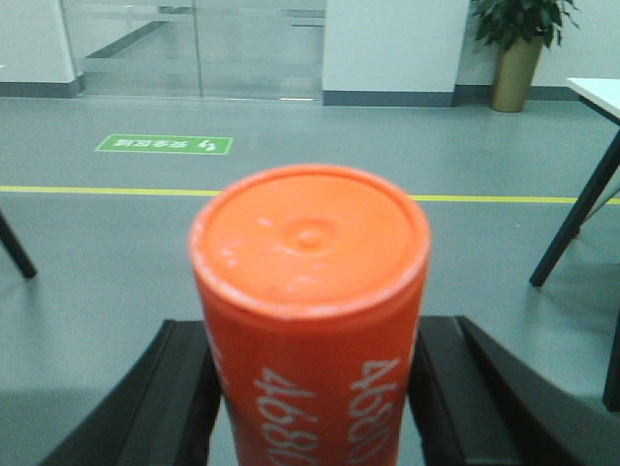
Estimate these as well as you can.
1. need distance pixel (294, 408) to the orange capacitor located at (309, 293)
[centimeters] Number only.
2.4
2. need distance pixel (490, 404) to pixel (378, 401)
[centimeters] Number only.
1.9
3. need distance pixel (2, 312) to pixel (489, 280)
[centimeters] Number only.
166.6
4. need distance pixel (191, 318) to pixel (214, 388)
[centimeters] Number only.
151.6
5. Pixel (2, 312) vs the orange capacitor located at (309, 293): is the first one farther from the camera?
Yep
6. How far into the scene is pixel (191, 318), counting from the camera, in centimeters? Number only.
155.6
